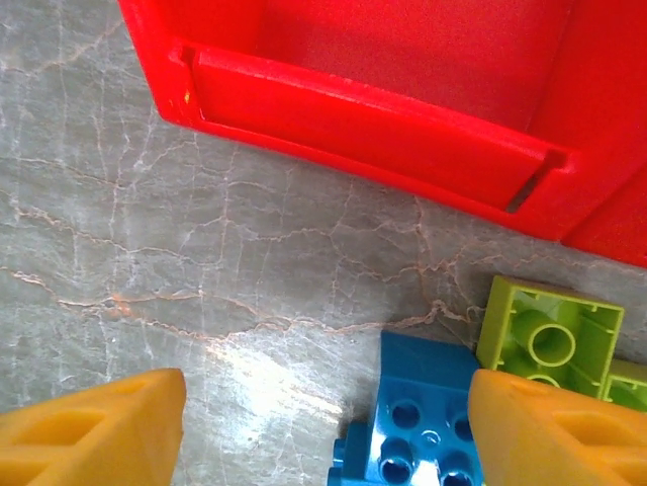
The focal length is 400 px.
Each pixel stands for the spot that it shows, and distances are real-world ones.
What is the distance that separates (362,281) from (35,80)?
5.92 inches

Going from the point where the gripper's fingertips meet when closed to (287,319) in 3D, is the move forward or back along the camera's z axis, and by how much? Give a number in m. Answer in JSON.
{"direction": "forward", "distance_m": 0.056}

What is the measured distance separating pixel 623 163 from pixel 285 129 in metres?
0.078

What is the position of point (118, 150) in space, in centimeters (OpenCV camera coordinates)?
(-8.1, -3.5, 15.3)

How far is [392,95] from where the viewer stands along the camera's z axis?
9.4 centimetres

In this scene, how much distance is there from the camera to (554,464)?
0.061 metres

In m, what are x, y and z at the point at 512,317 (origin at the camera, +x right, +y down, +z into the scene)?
(0.060, 0.025, 0.127)

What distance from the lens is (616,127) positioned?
78 mm

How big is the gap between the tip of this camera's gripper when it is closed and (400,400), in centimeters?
2.4

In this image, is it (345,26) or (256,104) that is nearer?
(256,104)

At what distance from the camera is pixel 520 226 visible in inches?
4.16

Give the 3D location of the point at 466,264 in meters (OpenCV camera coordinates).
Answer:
(0.049, 0.009, 0.139)

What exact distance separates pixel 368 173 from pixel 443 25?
0.063 metres

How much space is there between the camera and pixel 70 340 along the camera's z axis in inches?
6.41

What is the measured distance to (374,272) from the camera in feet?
0.470

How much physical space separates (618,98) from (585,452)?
0.068 metres

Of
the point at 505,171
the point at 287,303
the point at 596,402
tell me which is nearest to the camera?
the point at 596,402

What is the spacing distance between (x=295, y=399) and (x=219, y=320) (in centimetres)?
4.2

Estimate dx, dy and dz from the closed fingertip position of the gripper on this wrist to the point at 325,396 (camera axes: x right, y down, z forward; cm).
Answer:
(-0.1, 2.4, 5.6)

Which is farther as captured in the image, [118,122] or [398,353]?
[118,122]

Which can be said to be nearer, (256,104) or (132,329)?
(256,104)

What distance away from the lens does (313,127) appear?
10.3 cm

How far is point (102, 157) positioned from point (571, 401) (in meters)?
0.168

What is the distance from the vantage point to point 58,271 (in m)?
0.161

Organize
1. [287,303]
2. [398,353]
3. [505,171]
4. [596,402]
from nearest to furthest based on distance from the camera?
[596,402] < [505,171] < [398,353] < [287,303]

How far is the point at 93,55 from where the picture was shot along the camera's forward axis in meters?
0.151

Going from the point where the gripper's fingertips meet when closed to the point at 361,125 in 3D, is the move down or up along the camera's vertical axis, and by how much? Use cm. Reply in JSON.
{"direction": "up", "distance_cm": 6.3}
